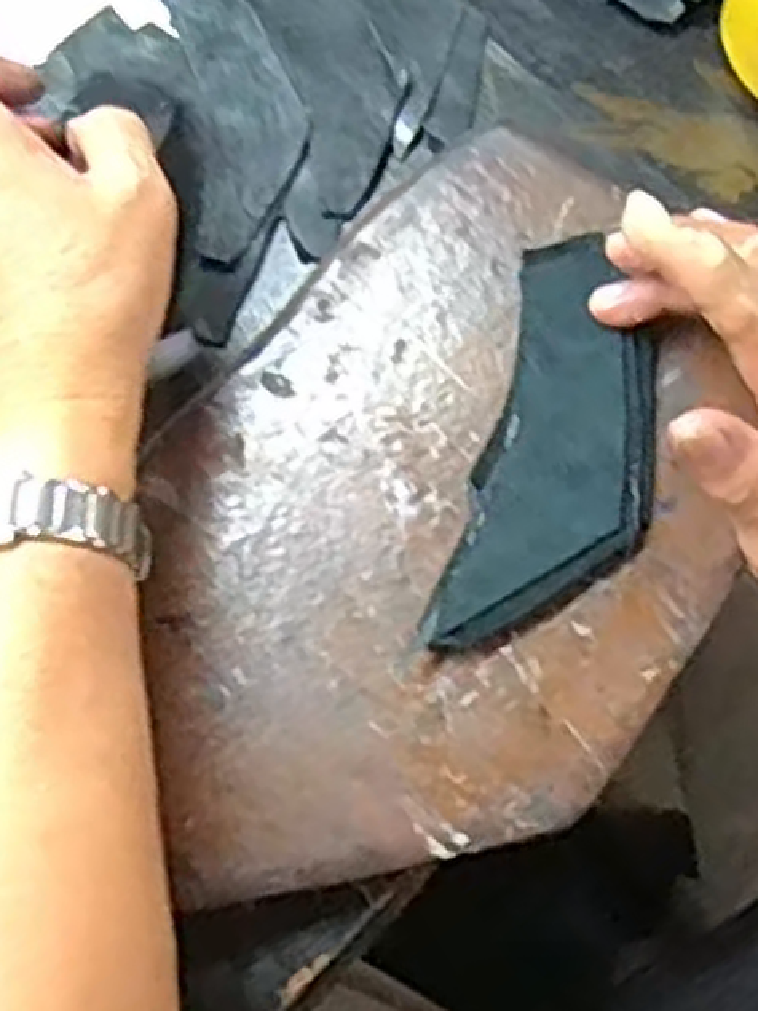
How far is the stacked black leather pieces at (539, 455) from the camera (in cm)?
38.0
